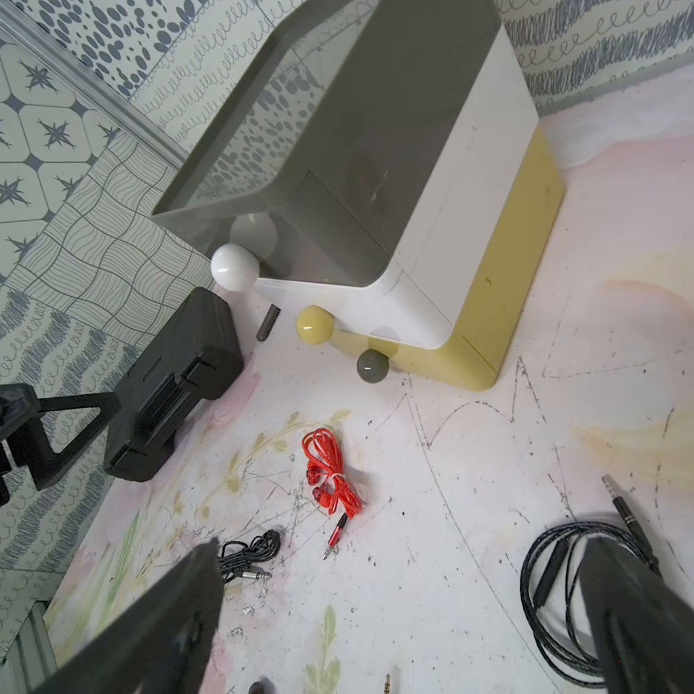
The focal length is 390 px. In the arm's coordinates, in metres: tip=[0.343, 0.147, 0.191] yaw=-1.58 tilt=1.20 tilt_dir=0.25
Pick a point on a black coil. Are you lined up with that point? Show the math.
Black coil: pixel (558, 600)
Where the gripper would land, going straight down: (581, 616)
Offset right in the picture ≈ -0.010 m
Offset up in the picture ≈ 0.008 m
Picture right, in the arm's axes = (cos(yaw), sin(yaw)) = (cos(-1.58), sin(-1.58)) = (-0.009, -1.000)
Picture up, in the arm's axes = (-sin(yaw), cos(yaw)) = (1.000, -0.009)
Move = offset right × picture right + offset up × picture up = -0.010 × (-0.009, -1.000) + 0.008 × (1.000, -0.009) = (0.008, 0.010) m
New position = tip + move = (0.343, 0.147) + (0.008, 0.010) = (0.351, 0.157) m
Distance to move = √(0.008² + 0.010²) = 0.013 m
Lined up (within 0.02 m)? 0.013 < 0.02, so yes
